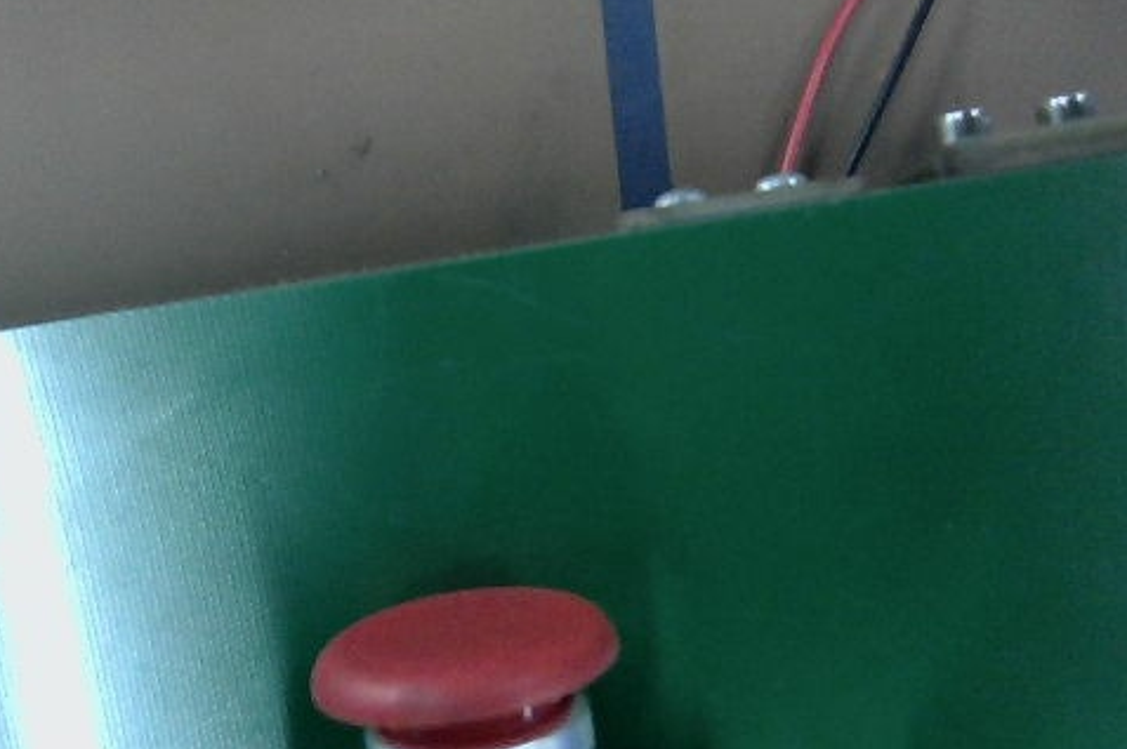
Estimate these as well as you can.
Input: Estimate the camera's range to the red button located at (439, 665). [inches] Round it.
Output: The camera is 5 in from the red button located at (439, 665).
